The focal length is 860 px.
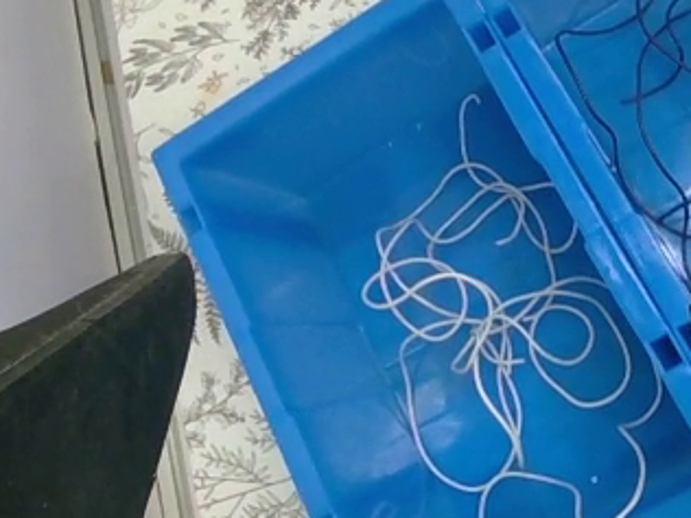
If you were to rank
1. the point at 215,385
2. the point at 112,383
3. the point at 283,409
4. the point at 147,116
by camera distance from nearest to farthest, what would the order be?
the point at 112,383 → the point at 283,409 → the point at 215,385 → the point at 147,116

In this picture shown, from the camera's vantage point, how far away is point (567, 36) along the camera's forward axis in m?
0.396

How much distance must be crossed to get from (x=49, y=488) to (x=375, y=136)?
13.25 inches

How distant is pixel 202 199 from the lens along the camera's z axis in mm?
370

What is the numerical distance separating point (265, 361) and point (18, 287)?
0.650 feet

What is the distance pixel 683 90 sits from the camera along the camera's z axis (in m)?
0.388

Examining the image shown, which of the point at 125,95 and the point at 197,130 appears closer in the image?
the point at 197,130

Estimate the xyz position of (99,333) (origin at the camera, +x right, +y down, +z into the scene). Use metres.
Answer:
(-0.031, 0.009, 0.116)

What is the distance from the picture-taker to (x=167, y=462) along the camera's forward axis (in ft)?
1.656

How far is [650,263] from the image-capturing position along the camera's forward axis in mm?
290

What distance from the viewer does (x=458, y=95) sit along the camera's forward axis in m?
0.412

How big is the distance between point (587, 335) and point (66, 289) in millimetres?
297

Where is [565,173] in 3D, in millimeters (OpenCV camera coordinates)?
(79, -31, 301)

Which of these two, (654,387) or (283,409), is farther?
(654,387)

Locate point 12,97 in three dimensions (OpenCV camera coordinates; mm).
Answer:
(-192, -95, 514)

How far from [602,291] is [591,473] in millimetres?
83

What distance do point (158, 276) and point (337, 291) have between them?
0.304 meters

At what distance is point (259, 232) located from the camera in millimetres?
400

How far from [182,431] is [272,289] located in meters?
0.151

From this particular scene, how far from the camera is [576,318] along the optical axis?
1.311 ft

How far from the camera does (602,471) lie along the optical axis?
1.288 feet

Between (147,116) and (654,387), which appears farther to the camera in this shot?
(147,116)

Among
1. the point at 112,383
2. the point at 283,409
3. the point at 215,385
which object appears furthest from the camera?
the point at 215,385
